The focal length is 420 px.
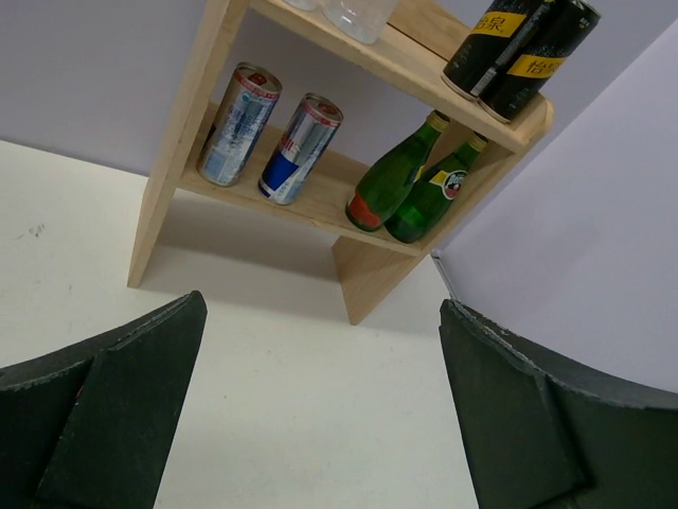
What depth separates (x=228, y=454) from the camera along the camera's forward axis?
50.9 centimetres

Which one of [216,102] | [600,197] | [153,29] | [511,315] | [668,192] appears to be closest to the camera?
[153,29]

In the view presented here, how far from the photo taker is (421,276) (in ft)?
3.332

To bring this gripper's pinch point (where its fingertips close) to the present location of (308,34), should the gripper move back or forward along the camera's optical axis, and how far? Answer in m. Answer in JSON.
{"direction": "forward", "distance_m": 0.229}

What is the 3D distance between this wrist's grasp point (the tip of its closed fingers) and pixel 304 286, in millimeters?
628

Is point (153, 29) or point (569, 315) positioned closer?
point (153, 29)

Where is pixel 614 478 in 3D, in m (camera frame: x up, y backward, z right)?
(-0.032, -0.059, 0.040)

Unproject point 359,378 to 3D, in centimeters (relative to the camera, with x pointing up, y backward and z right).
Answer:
(-20.4, -70.2, 3.8)

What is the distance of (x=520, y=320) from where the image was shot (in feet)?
3.134

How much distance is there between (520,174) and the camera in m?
1.013

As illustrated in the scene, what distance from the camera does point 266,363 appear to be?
2.045 ft

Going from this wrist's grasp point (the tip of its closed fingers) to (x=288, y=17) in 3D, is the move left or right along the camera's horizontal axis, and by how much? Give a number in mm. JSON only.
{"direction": "left", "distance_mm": 37}

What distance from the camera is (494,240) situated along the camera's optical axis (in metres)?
1.050

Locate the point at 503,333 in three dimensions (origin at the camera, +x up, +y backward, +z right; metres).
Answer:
(-0.020, -0.108, 0.043)

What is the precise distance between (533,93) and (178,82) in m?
0.515

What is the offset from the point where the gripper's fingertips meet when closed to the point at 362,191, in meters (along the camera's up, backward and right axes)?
(0.108, -0.421, 0.041)

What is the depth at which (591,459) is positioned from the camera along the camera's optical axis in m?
0.061

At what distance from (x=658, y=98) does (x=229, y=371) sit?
3.032 ft

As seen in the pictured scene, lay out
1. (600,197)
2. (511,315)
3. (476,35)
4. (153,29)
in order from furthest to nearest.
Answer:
(511,315)
(600,197)
(153,29)
(476,35)

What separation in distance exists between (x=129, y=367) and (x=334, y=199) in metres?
0.528

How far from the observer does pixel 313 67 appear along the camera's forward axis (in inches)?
25.82

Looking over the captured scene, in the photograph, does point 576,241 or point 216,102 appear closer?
point 216,102

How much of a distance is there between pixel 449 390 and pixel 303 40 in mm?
669

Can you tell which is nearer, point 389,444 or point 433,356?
point 389,444

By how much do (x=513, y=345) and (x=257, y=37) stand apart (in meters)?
0.630

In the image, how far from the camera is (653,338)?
2.426 ft

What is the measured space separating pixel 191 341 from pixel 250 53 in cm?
58.8
